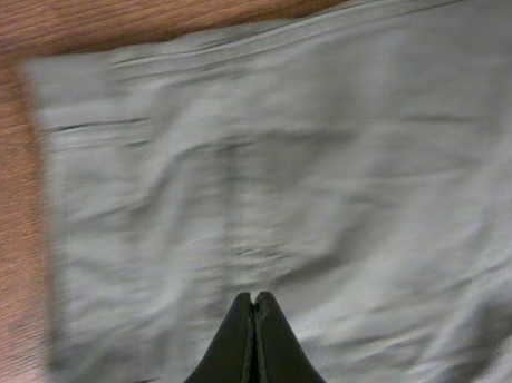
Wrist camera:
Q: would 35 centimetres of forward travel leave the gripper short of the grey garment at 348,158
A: No.
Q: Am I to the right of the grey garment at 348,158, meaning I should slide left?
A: No.
